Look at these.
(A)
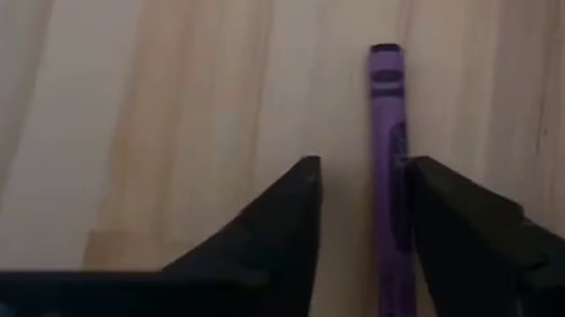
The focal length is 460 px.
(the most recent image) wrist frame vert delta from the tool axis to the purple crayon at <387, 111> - Up: 1.9 cm.
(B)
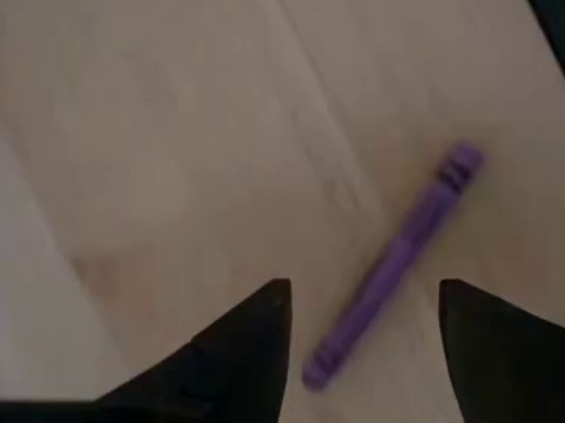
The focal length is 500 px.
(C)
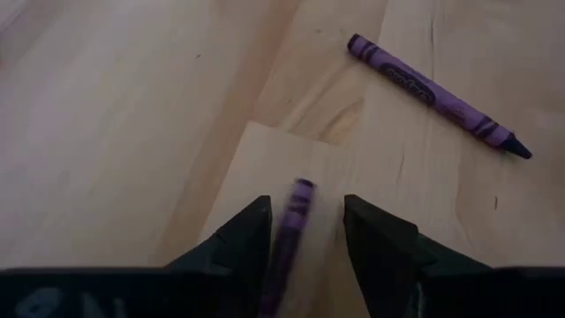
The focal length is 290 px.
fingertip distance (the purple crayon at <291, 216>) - 0.8 cm.
